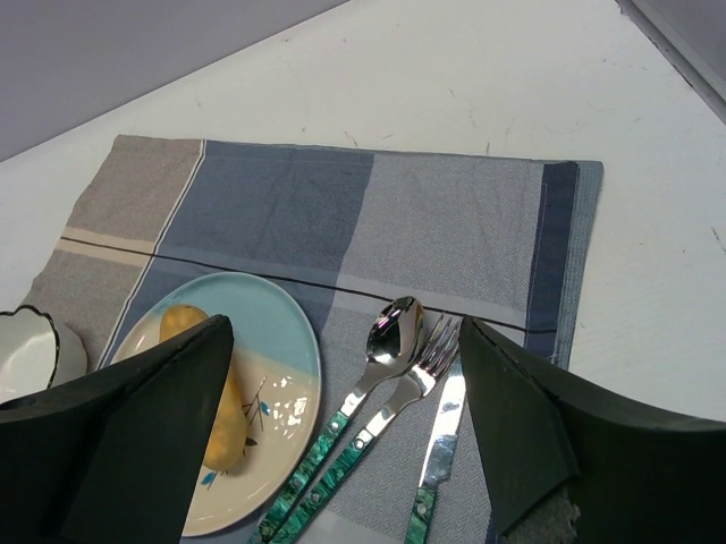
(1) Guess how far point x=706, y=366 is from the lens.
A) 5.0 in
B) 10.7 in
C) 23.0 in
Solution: B) 10.7 in
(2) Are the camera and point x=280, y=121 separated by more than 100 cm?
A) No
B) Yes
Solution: A) No
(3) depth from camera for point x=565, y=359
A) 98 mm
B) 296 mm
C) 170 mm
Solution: B) 296 mm
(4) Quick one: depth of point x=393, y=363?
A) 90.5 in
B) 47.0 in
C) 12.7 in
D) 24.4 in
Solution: C) 12.7 in
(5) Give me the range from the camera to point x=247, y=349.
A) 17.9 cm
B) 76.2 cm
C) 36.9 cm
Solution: C) 36.9 cm
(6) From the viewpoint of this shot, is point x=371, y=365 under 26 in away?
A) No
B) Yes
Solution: B) Yes
